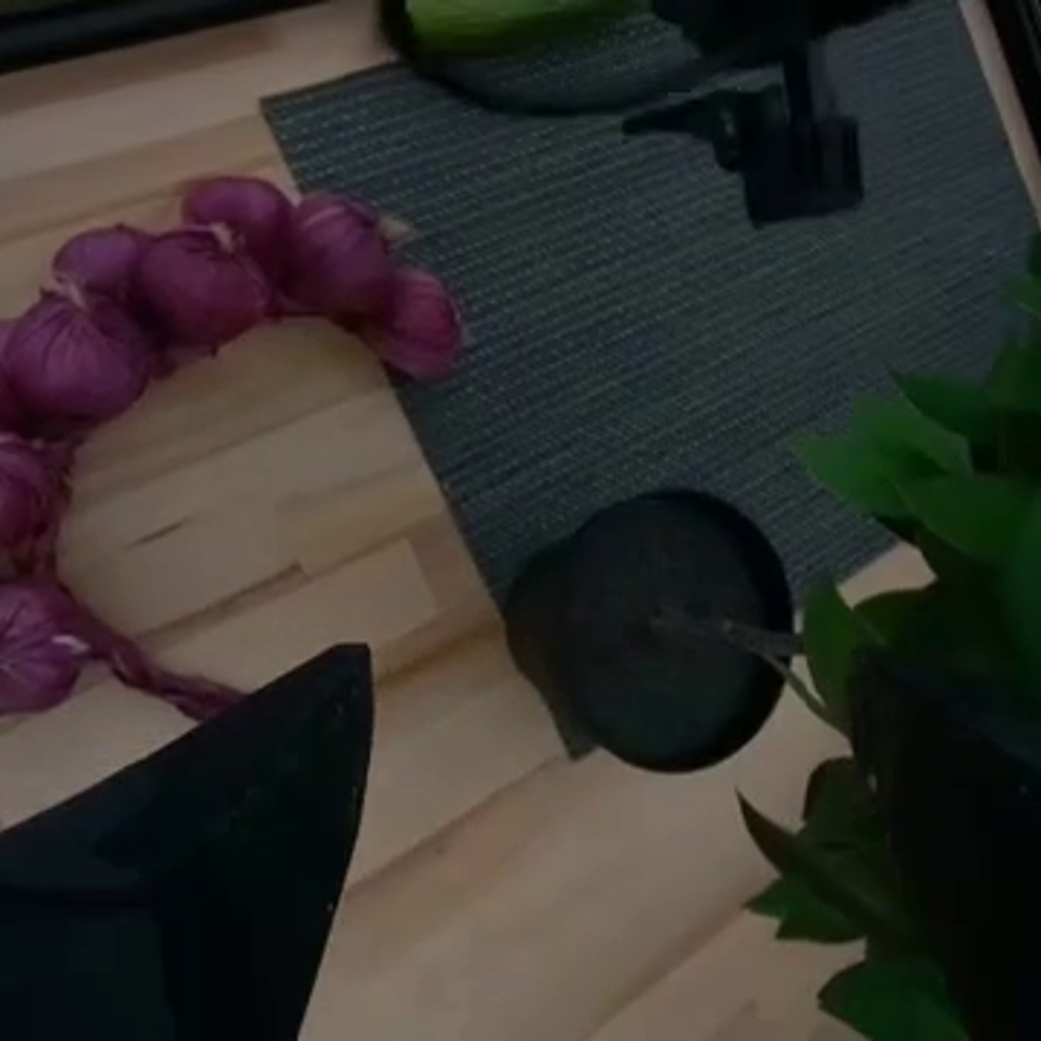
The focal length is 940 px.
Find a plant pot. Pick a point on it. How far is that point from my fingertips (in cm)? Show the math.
Where the fingertips would meet: pixel (622, 692), depth ≈ 11.0 cm
Plant pot: pixel (666, 568), depth ≈ 40.7 cm
Forward = object depth - fingertip depth = 40.7 - 11.0 = 29.7 cm
Right of the fingertips ≈ 4.6 cm
Down from the fingertips ≈ -0.2 cm
Distance = √(forward² + right² + down²) = √(29.7² + 4.6² + (-0.2)²) = 30.1 cm
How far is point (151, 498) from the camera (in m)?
0.404
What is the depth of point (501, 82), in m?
0.479
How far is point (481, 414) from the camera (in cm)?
46.8
